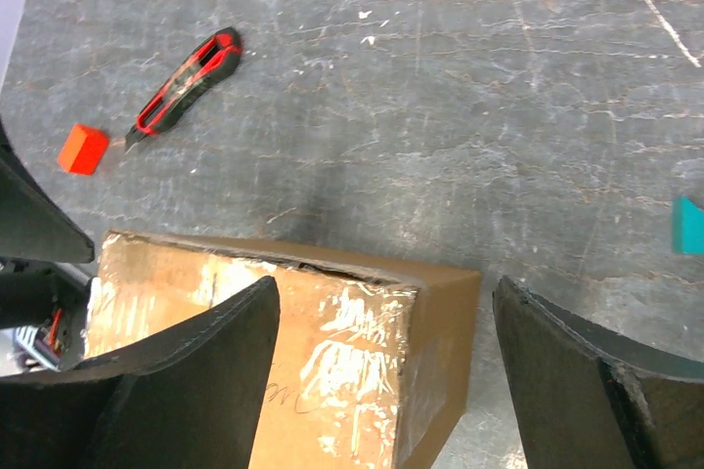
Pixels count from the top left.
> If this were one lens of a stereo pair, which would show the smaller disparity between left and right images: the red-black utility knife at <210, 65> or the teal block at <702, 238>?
The red-black utility knife.
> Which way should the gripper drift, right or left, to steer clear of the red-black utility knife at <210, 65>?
Right.
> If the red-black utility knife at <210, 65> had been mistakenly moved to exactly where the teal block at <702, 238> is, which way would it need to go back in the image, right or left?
Left.
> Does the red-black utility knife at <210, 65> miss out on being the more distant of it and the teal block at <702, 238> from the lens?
No.
